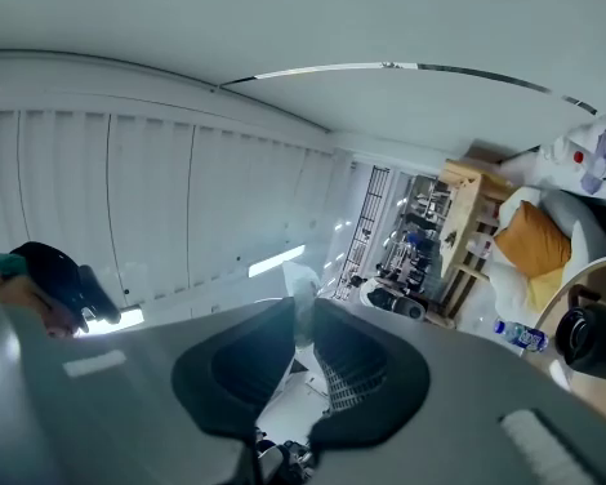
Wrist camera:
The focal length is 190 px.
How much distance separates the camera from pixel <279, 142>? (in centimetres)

From the viewpoint of this photo, pixel <279, 142> is 228.8 centimetres away.

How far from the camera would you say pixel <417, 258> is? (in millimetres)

In this image, the depth of pixel <417, 258> is roughly 5850 millimetres.

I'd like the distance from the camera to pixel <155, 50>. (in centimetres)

Pixel <155, 50> has a depth from the camera of 52.8 centimetres.

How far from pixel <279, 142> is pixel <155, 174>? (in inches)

Pixel <155, 174> and pixel <279, 142> are 60.3 inches apart.

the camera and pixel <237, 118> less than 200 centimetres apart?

yes

